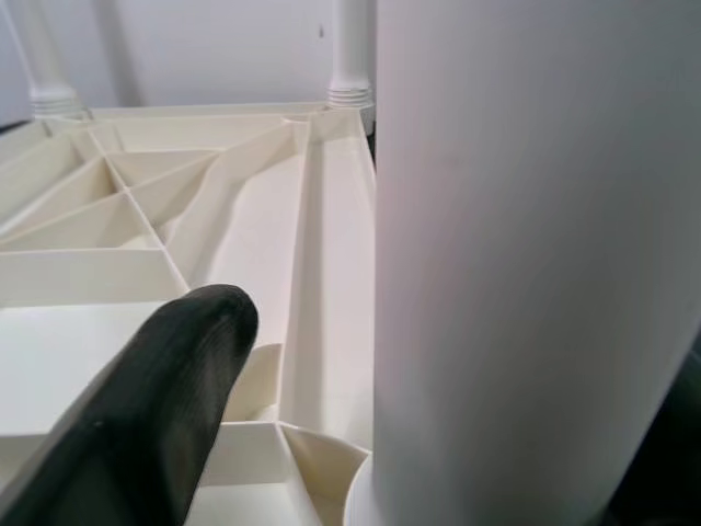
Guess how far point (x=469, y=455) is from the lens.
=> Approximately 2.4 inches
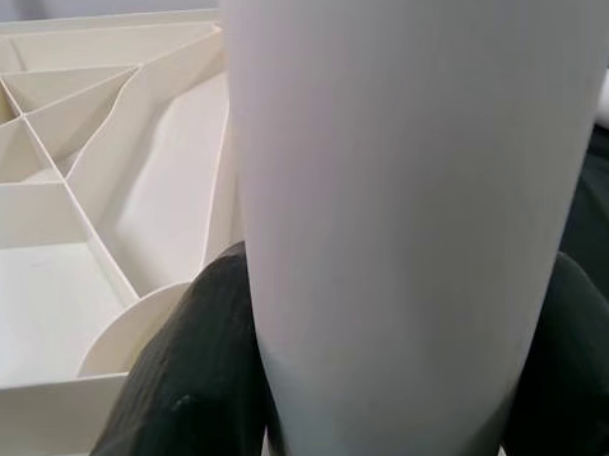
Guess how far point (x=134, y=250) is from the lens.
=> Approximately 9.7 inches
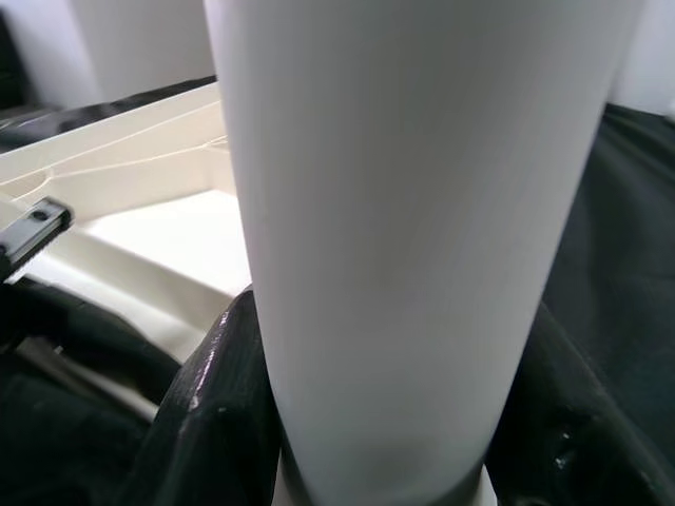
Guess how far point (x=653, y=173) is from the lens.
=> Approximately 14.0 inches
